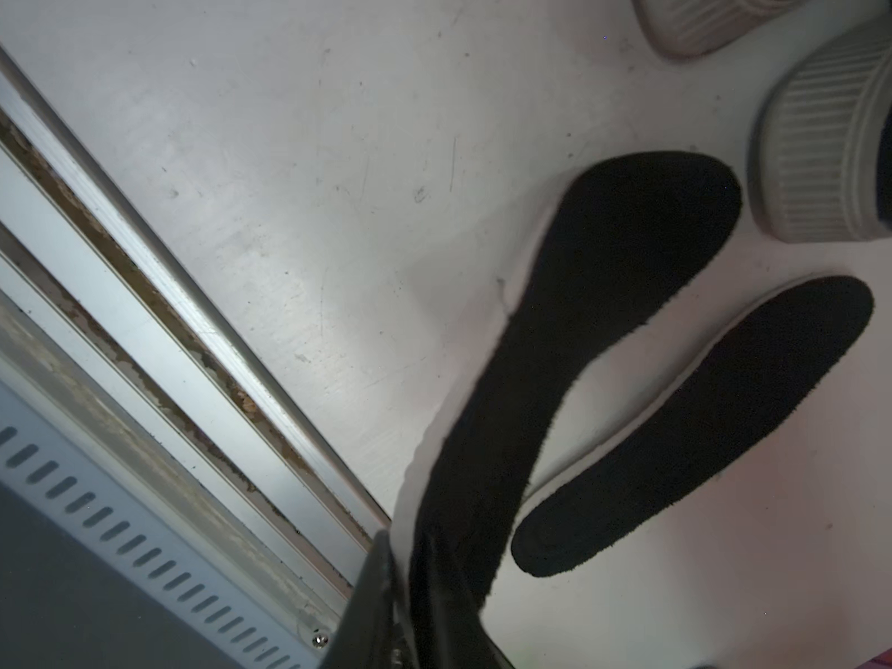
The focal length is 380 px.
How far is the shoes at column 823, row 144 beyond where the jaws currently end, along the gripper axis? 9.9 centimeters along the approach axis.
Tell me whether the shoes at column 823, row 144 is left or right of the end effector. Should be right.
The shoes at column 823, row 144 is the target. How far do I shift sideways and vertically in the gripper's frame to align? You'd move 15.7 centimeters to the right and 8.5 centimeters up.
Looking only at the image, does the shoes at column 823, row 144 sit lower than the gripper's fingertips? No.
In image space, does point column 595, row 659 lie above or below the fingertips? In the shot, point column 595, row 659 is below the fingertips.
